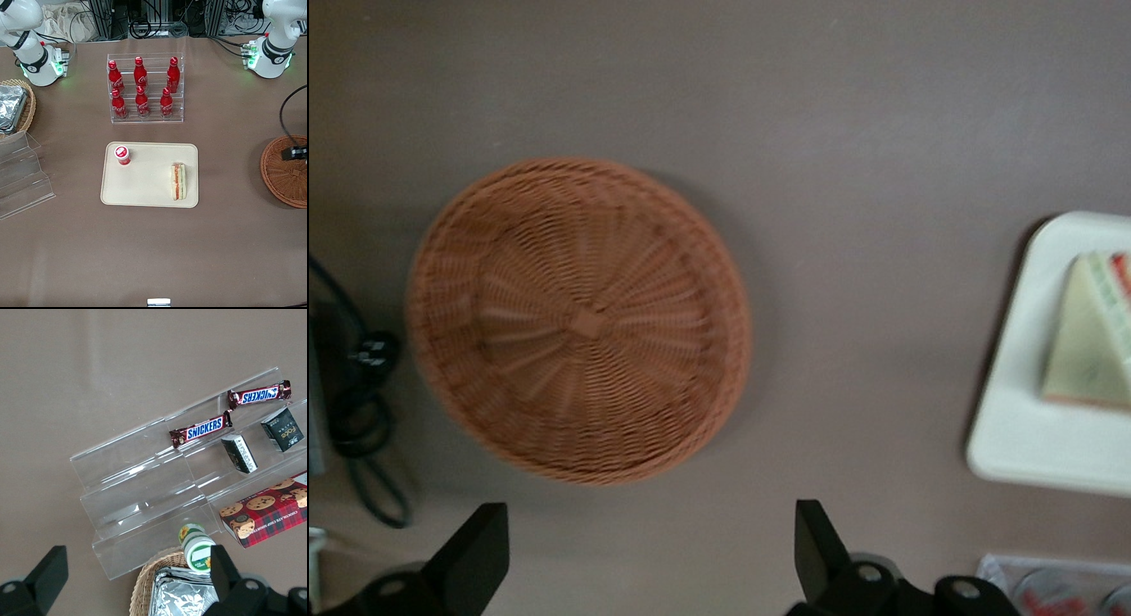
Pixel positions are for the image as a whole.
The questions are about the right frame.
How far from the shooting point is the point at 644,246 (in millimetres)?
429

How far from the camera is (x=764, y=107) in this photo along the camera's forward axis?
0.400 metres

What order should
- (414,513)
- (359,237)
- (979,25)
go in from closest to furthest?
(979,25) → (359,237) → (414,513)

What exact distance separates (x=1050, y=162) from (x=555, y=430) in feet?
1.596

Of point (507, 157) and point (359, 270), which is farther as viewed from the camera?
point (359, 270)

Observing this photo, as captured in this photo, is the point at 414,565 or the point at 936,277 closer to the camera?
the point at 936,277

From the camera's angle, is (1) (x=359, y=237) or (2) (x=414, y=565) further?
(2) (x=414, y=565)

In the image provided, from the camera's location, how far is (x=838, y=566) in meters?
0.112

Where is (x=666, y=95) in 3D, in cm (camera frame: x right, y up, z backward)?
(-4.6, 17.7, -40.0)

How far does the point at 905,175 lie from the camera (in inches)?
16.15

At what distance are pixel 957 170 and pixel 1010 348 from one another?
0.546ft

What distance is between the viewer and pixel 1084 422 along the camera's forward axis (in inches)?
18.10

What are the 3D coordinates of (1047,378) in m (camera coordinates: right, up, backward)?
(0.293, -0.057, -0.448)

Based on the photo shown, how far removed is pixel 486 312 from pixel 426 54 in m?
0.215

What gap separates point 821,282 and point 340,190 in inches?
16.78

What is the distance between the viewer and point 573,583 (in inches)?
20.84

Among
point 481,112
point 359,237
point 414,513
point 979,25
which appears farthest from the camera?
point 414,513

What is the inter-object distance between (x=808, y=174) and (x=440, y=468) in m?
0.456

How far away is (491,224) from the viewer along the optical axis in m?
0.415

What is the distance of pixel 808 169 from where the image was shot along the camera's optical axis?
412mm

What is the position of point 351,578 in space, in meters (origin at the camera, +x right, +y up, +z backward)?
(-0.402, -0.285, -0.538)

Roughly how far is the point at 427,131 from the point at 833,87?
13.27 inches

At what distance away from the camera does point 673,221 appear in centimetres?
39.8
